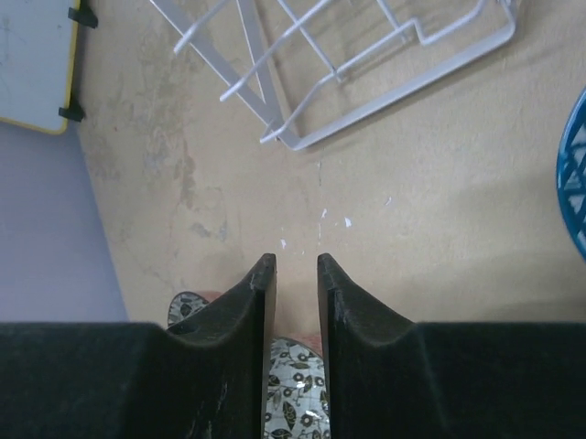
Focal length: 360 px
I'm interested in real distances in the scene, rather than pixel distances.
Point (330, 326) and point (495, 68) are 16.6 centimetres apart.
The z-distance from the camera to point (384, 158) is 23.2 centimetres.
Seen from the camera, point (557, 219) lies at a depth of 17.6 centimetres.
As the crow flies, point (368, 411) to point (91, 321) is 67.0 centimetres.
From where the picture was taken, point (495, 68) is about 18.1 centimetres away.
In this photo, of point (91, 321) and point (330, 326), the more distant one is point (91, 321).
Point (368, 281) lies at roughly 25.8 centimetres from the camera.
